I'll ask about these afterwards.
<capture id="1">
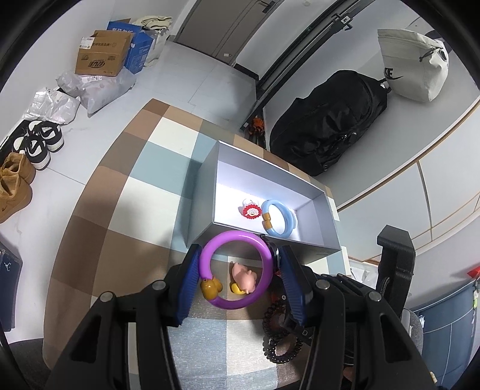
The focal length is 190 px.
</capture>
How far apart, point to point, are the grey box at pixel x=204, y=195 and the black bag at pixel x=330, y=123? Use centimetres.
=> 45.2cm
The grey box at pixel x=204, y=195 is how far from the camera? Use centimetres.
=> 16.5cm
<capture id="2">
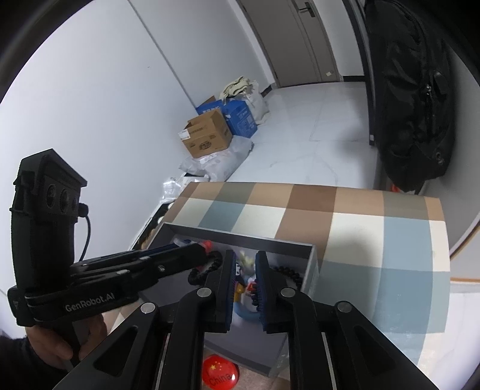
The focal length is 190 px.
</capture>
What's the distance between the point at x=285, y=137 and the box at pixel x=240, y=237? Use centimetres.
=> 114.7cm
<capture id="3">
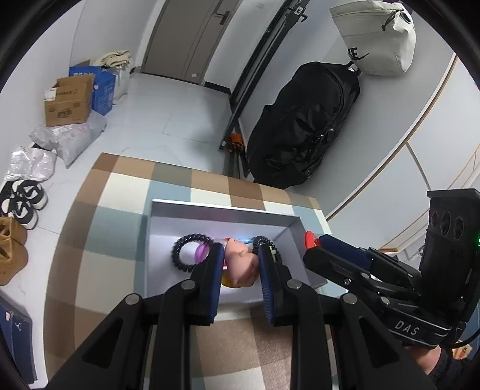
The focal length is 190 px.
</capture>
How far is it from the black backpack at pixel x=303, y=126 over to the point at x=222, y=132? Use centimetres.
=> 99.7cm
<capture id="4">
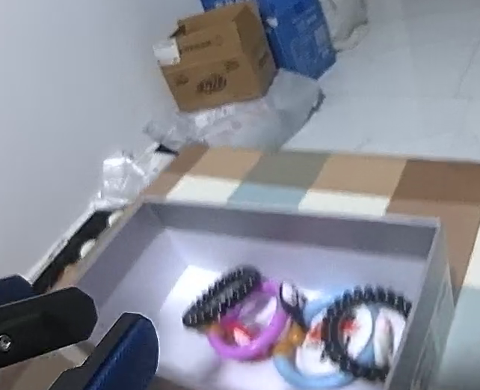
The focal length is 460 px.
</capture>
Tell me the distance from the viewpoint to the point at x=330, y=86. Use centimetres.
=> 135.9cm
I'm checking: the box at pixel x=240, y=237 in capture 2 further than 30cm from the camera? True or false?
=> false
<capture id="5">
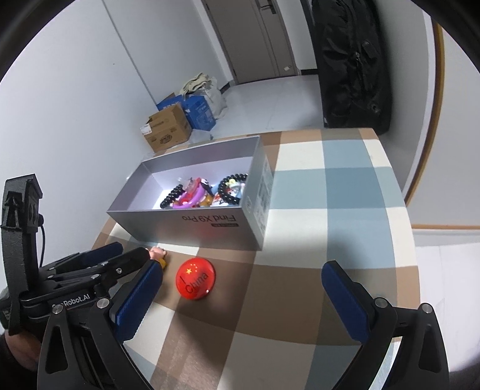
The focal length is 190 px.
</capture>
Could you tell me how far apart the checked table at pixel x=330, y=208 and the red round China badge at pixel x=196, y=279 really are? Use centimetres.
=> 14.5cm
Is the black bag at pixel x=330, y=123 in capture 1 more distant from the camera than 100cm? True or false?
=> false
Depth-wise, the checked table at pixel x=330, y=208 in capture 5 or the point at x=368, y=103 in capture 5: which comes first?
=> the checked table at pixel x=330, y=208 in capture 5
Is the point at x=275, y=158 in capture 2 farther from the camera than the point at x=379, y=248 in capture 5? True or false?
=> true
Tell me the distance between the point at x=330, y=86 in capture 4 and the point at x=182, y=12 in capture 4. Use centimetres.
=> 50.8cm
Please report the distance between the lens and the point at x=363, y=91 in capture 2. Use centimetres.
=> 127.2cm
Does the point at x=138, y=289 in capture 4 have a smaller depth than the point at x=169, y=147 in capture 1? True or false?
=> false
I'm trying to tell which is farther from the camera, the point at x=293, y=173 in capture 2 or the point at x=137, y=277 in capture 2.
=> the point at x=293, y=173 in capture 2
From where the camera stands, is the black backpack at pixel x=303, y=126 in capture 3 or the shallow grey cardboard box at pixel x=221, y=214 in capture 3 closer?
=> the shallow grey cardboard box
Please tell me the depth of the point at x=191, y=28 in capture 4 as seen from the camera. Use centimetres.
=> 124.3cm
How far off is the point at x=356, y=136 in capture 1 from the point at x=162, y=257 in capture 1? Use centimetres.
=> 56.4cm
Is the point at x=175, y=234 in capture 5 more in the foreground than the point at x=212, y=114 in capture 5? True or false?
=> true
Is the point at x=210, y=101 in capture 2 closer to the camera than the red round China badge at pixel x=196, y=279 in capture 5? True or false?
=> false
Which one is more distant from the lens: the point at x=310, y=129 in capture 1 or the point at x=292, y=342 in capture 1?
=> the point at x=310, y=129 in capture 1
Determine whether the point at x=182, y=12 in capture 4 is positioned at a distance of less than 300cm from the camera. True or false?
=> true
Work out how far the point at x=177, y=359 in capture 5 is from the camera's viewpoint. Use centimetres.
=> 11.0cm
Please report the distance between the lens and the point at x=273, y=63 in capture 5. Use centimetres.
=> 190.6cm
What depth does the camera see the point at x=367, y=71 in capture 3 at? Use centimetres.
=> 31.4cm
